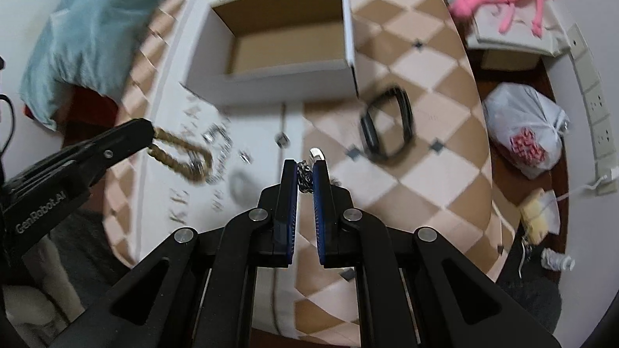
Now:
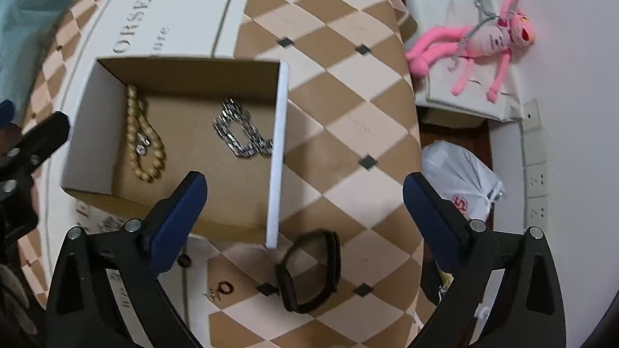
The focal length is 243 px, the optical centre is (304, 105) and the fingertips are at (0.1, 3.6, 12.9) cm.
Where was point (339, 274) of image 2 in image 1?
[414, 130]
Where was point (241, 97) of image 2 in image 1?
[315, 19]
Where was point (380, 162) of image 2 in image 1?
[428, 44]
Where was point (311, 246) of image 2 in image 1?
[385, 107]
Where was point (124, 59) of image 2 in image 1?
[232, 2]
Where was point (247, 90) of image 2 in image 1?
[319, 12]
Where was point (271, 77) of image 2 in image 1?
out of view
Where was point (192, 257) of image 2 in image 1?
[289, 136]
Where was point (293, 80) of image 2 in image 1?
[352, 3]
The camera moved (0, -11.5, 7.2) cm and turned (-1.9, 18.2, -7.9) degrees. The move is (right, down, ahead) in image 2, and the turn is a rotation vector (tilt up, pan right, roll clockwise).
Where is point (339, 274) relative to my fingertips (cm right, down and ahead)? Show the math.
Match in image 1: (414, 130)
Lens distortion: too large to triangulate
Depth by eye ≈ 15.4 cm
Right of the camera ≈ 2.7 cm
Down from the camera ≈ 13.2 cm
From the fingertips = (right, down, depth) - fingertips = (2.7, 13.2, 15.4) - (0.1, 3.6, 12.9) = (2.6, 9.6, 2.5) cm
Would closing now pinch that exact spot? no
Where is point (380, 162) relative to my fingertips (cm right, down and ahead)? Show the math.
Match in image 1: (428, 44)
Lens distortion: too large to triangulate
Depth by eye ≈ 20.4 cm
Right of the camera ≈ 6.7 cm
Down from the camera ≈ 5.1 cm
From the fingertips = (right, down, depth) - fingertips = (6.7, 5.1, 20.4) - (0.1, 3.6, 12.9) = (6.6, 1.5, 7.5) cm
Would closing now pinch that exact spot? no
